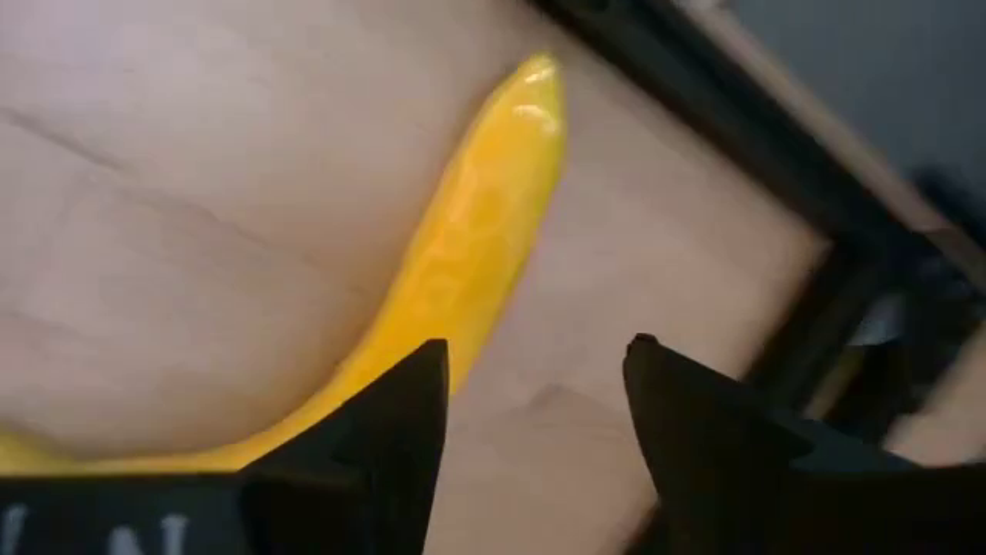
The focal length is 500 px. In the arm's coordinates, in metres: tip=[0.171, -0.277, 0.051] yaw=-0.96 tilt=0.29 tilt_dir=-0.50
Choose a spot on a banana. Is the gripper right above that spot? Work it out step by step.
Banana: pixel (447, 278)
Spot straight below the gripper: (479, 296)
Offset right in the image ≈ -0.010 m
Offset up in the image ≈ 0.006 m
Image right, in the arm's axes = (cos(yaw), sin(yaw)) = (cos(-0.96), sin(-0.96)) = (0.574, -0.819)
Image up, in the arm's axes = (-sin(yaw), cos(yaw)) = (0.819, 0.574)
Move = offset right * image right + offset up * image up = -0.010 * (0.574, -0.819) + 0.006 * (0.819, 0.574) = (-0.001, 0.012) m
New position = tip + move = (0.171, -0.277) + (-0.001, 0.012) = (0.170, -0.265) m
Length of the move = sqrt((-0.001)^2 + 0.012^2) = 0.012 m
Lined up (within 0.02 m)? 0.012 < 0.02, so yes
